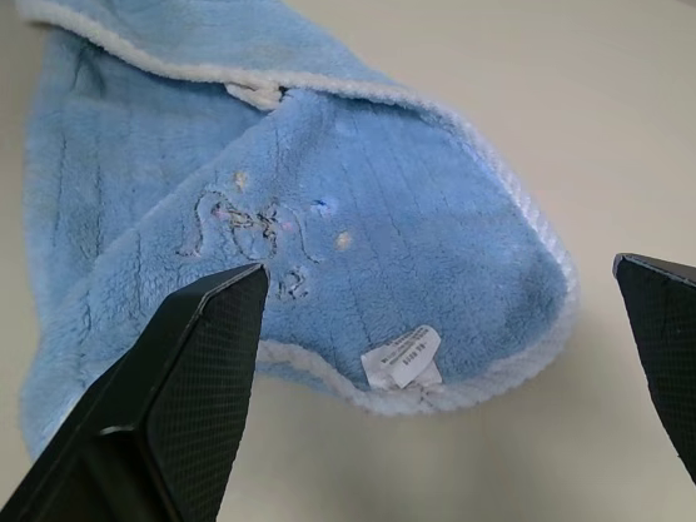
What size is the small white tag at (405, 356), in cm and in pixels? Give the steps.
True size ≈ 2.2 cm
Opposite edges: (362, 361), (433, 354)
Size in the image = √((433 - 362)² + (361 - 354)²) = 71 px
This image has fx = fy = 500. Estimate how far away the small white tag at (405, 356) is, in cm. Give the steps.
Depth = focal length · true size / size in the image = 500 · 2.2 / 71 = 15.5 cm
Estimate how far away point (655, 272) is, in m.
0.088
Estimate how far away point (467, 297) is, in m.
0.171
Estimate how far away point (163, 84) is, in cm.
22.3
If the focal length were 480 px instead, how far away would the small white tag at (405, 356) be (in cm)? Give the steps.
Depth = focal length · true size / size in the image = 480 · 2.2 / 71 = 14.9 cm
